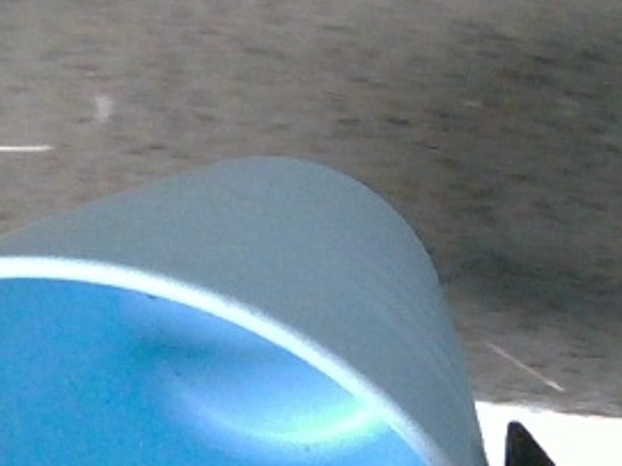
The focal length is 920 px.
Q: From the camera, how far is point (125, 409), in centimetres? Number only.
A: 15.9
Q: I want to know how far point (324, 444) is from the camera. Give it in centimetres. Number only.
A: 17.1
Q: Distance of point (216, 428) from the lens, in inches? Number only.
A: 6.7
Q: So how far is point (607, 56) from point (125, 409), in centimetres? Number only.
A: 13.3
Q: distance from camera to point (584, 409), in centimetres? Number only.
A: 21.4
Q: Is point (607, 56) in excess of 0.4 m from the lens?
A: no
